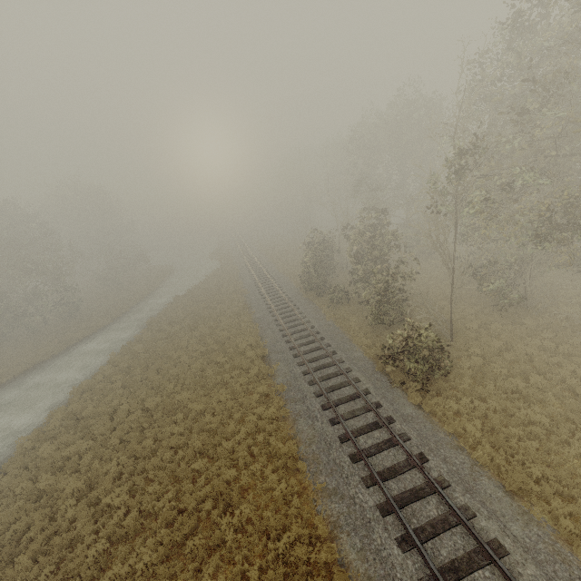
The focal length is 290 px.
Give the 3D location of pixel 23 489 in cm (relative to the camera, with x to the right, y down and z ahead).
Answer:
(-1233, 919, 1340)

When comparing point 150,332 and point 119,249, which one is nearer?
point 150,332

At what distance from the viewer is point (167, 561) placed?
962 centimetres

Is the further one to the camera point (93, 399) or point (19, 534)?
point (93, 399)

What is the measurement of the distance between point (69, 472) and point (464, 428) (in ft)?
58.4

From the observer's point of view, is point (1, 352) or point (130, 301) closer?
point (1, 352)

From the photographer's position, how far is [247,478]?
11375mm

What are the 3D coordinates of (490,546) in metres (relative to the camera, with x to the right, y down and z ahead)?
(5.35, 6.86, 7.77)

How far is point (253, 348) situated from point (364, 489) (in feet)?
40.7

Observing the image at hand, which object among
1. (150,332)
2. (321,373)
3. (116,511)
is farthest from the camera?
(150,332)

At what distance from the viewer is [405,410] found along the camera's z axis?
1283cm

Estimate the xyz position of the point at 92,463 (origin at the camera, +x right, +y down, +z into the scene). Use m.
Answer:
(-9.58, 8.35, 14.02)

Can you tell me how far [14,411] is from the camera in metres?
20.3

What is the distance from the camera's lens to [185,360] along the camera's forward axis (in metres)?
21.1

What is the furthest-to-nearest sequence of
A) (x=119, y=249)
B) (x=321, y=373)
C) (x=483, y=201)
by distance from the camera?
(x=119, y=249) > (x=321, y=373) > (x=483, y=201)

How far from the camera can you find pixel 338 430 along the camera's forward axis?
40.5ft

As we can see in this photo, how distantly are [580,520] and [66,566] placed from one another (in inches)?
619

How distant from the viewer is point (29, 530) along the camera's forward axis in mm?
11555

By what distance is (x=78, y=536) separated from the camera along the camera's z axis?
35.3 ft

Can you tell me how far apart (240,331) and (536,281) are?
23070 mm

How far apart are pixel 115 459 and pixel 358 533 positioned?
1122 centimetres

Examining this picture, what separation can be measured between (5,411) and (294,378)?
69.1 ft
